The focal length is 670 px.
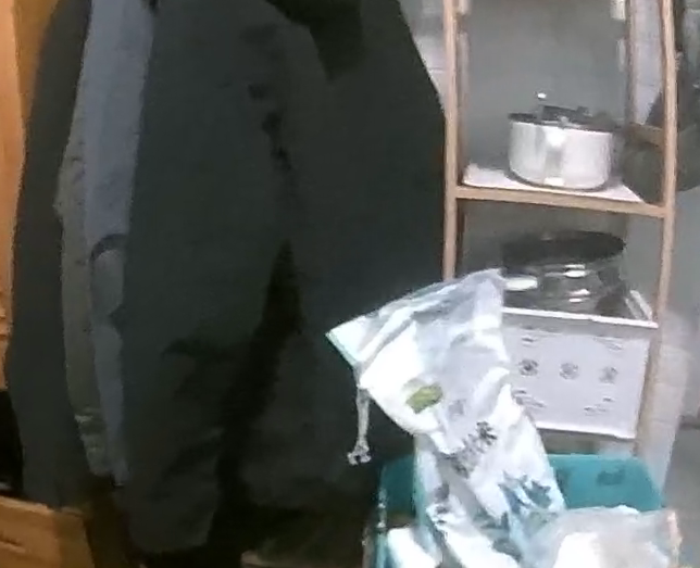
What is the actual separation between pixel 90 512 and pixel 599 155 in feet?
2.942

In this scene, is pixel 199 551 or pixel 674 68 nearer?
pixel 674 68

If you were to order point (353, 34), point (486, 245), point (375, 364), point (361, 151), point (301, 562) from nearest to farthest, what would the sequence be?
1. point (375, 364)
2. point (361, 151)
3. point (353, 34)
4. point (301, 562)
5. point (486, 245)

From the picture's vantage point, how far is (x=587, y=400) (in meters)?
0.844

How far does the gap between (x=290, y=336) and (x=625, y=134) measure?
0.565 metres

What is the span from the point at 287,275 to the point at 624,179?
55.3cm

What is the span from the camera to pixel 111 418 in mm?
723

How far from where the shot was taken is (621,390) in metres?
0.831

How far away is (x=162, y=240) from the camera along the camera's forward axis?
0.669 metres

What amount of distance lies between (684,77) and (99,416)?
880 mm

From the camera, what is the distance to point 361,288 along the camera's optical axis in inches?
28.99

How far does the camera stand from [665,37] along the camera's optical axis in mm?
763

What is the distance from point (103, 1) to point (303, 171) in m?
0.316

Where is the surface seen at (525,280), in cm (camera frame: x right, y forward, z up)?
(25.0, 93.9, 1.0)

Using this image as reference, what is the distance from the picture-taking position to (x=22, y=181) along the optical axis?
742 mm

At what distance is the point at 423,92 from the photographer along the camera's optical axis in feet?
3.249

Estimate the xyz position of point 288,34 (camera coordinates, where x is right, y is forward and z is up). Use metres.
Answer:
(-0.062, 0.719, 0.284)

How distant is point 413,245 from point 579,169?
9.84 inches

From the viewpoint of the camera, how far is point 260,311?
705 mm

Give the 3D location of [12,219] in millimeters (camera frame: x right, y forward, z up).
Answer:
(-428, 787, 98)

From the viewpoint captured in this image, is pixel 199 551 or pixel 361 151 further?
pixel 199 551

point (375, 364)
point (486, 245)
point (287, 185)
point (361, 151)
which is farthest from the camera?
point (486, 245)

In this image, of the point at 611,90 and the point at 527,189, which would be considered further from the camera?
the point at 611,90
